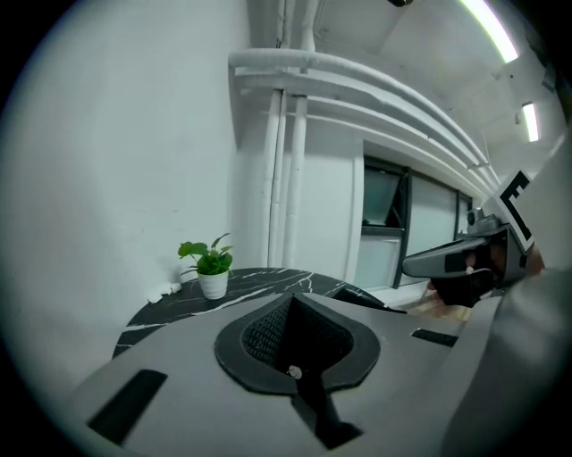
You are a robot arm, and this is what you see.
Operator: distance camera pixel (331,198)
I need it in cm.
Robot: 105.2
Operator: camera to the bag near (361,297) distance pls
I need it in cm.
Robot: 44.0
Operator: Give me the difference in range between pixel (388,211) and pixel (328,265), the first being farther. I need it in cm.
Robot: 42.9
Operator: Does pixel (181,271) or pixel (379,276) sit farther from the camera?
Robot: pixel (379,276)
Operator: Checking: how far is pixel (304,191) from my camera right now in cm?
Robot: 101.9
